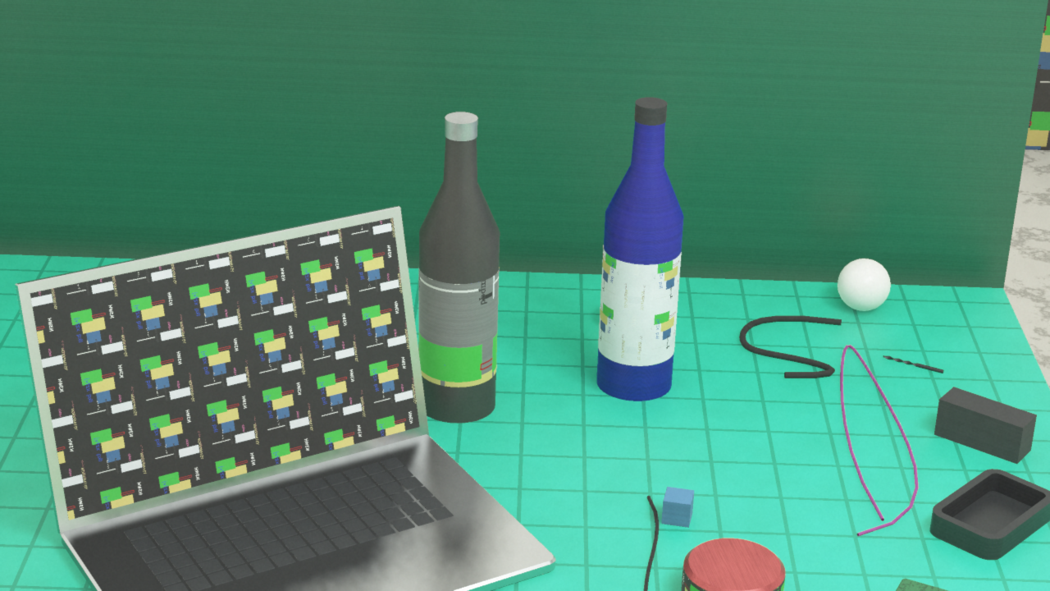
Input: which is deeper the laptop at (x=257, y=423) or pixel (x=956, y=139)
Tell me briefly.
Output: Looks like pixel (x=956, y=139).
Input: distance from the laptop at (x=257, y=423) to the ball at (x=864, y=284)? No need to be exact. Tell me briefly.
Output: Best guess: 0.7m.
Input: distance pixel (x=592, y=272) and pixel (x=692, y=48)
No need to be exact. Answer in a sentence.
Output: I'd say 0.3m.
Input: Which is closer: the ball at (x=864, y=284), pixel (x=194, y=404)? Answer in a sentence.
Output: Pixel (x=194, y=404) is nearer.
